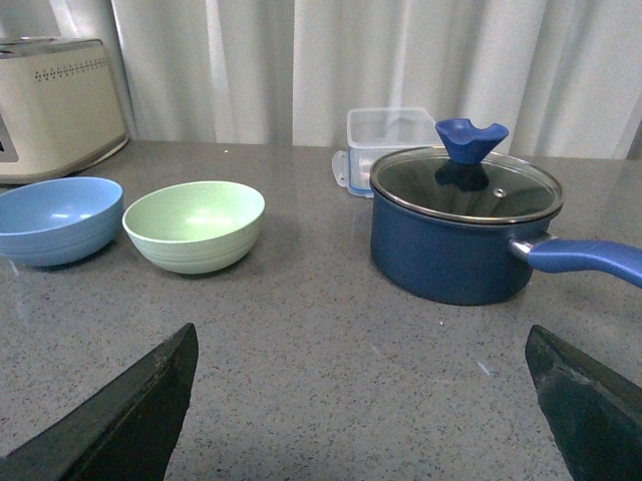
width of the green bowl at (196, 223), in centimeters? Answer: Around 12.1cm.
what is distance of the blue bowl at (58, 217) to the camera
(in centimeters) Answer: Around 44.2cm.
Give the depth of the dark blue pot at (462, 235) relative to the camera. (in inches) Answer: Around 11.7in.
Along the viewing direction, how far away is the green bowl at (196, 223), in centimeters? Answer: Around 43.3cm.
